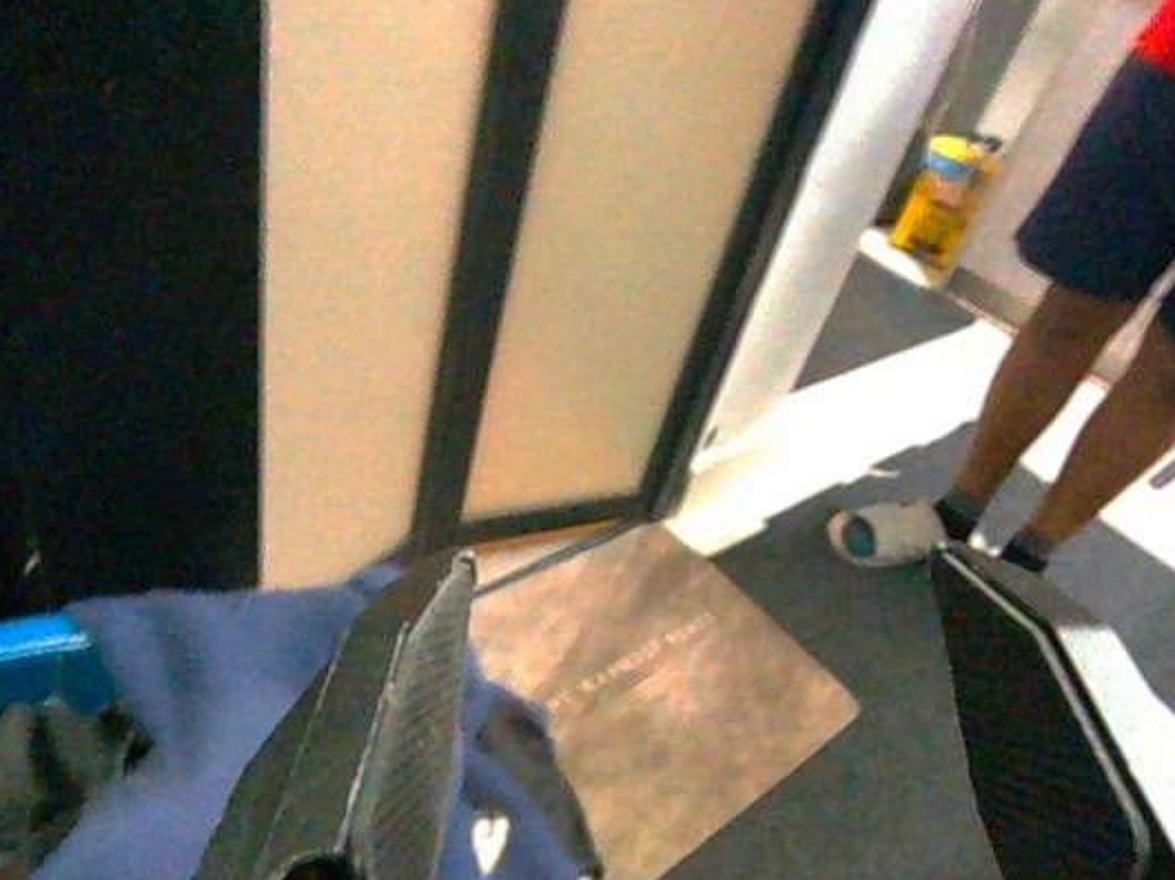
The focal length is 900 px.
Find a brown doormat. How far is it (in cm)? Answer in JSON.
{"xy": [668, 708], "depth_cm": 98.4}
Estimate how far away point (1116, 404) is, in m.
1.096
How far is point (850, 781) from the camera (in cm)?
96.9
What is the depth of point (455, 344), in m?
0.856
